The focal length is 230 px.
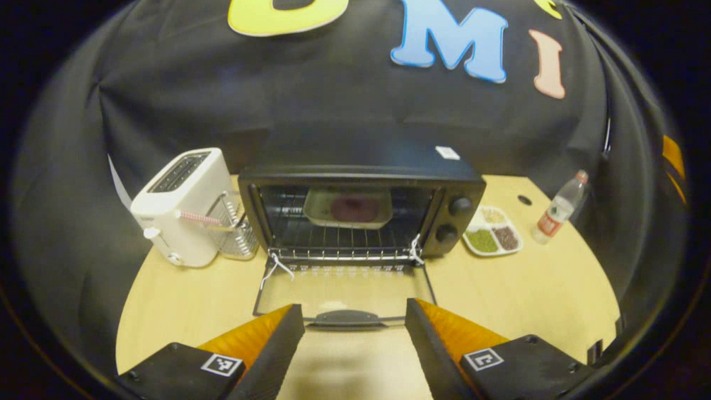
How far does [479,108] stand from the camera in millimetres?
537

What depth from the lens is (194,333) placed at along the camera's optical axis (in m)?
0.237

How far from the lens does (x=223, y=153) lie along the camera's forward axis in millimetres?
560

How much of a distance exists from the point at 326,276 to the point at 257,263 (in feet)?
0.453

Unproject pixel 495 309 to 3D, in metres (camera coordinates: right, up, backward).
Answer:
(0.246, -0.212, -0.293)

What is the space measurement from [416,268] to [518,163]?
650mm

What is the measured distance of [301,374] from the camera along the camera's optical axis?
0.212 m

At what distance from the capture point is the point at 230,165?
1.928 feet

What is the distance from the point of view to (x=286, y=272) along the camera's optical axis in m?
0.364

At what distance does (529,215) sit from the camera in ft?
1.671

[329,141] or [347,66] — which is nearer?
[329,141]

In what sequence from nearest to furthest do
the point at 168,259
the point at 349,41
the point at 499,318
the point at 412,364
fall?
the point at 412,364 < the point at 499,318 < the point at 168,259 < the point at 349,41

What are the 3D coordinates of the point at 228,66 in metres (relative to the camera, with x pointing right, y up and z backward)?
(-0.309, 0.381, -0.399)

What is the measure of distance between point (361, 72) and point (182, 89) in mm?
479

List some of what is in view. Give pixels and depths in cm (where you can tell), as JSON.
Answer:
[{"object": "black electric oven", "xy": [361, 184], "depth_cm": 28.2}, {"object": "plastic bottle", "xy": [559, 207]}, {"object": "door handle", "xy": [347, 316], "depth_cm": 28.7}, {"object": "wooden table", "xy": [530, 294], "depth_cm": 30.6}, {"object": "white toaster", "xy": [184, 205], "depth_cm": 28.9}]

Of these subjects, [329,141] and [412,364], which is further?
[329,141]

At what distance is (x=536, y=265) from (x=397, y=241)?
13.41 inches

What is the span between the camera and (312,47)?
41.2 centimetres
